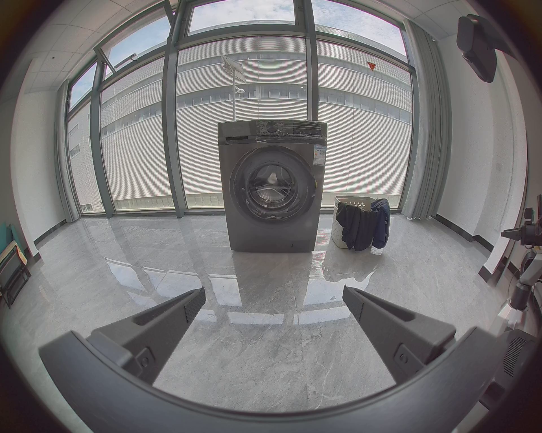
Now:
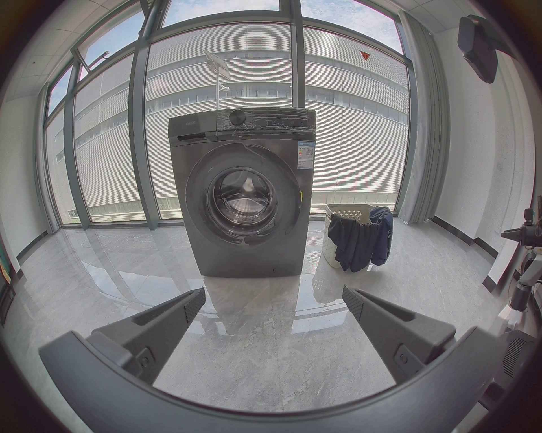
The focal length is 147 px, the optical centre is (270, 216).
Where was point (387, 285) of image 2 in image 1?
[386, 264]
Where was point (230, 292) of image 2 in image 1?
[256, 262]
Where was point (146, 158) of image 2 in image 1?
[177, 154]
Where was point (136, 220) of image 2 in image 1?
[163, 209]
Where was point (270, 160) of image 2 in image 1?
[293, 158]
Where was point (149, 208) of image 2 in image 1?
[178, 197]
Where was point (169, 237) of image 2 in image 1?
[194, 225]
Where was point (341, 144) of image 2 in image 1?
[349, 145]
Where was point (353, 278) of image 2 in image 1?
[356, 256]
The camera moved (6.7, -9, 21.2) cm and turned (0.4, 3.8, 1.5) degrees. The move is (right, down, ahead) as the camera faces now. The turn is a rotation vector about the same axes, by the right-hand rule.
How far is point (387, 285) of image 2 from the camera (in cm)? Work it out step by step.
In image 1: (386, 264)
Lens distortion: too large to triangulate
Depth ≈ 68.8 cm
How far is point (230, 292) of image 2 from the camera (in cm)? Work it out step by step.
In image 1: (256, 262)
Lens distortion: too large to triangulate
Depth ≈ 72.1 cm
